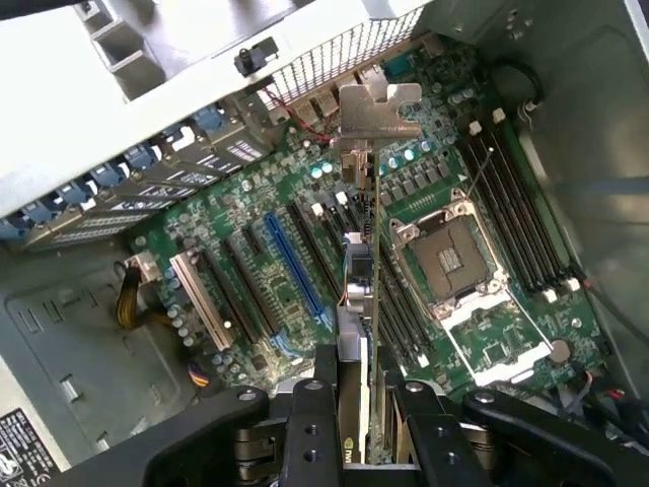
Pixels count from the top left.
which one is more distant the CPU socket near column 451, row 254 or pixel column 582, row 196
the CPU socket near column 451, row 254
Please identify which of pixel column 96, row 344 and the gpu near column 360, row 288 is nearest the camera.
the gpu near column 360, row 288
nearer the camera? pixel column 547, row 252 or pixel column 512, row 460
pixel column 512, row 460
For this image, determine the depth of pixel column 550, row 91. Report lengths in millimeters.
261 millimeters
For this image, determine the depth of pixel column 207, row 381. Report lengths in millimeters.
300 millimeters
What's the camera depth reading for pixel column 388, row 74? Report lengths in millimeters.
308 millimeters
How far does pixel column 388, row 74 sit from the gpu near column 360, row 288? Report lengths in millimeters.
223 millimeters
The CPU socket near column 451, row 254 is how far from pixel column 207, row 381? Report lengths in millimeters.
218 millimeters
